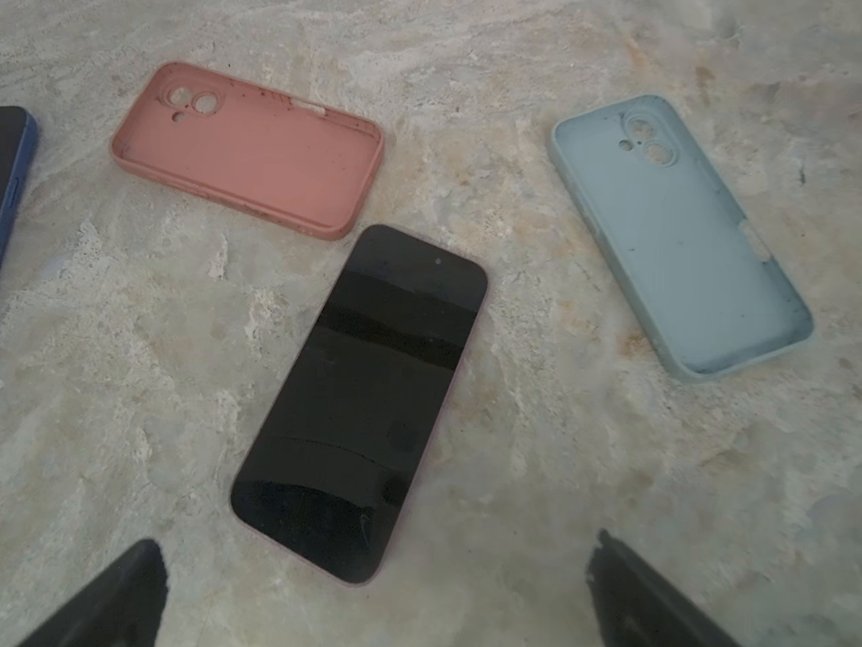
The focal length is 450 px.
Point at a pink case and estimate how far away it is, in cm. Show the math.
Pixel: (276, 156)
Opposite edges: (132, 106), (368, 187)
Span in the image = sqrt((368 - 132)^2 + (187 - 106)^2) = 250 px
Real span: about 15.4 cm
Depth = focal length * real span / span in the image = 450 * 15.4 / 250 = 27.7 cm
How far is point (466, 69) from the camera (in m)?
0.287
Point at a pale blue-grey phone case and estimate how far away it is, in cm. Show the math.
Pixel: (722, 312)
Opposite edges: (604, 106), (751, 363)
Span in the image = sqrt((751 - 604)^2 + (363 - 106)^2) = 296 px
Real span: about 15.2 cm
Depth = focal length * real span / span in the image = 450 * 15.2 / 296 = 23.1 cm
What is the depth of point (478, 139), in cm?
26.7
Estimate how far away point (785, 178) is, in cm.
25.3
